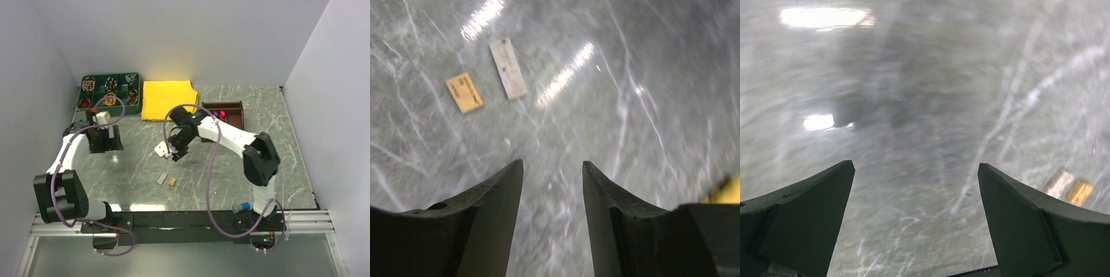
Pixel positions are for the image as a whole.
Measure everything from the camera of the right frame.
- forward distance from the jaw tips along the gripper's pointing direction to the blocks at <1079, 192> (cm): 6.1
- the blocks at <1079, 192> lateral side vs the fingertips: right
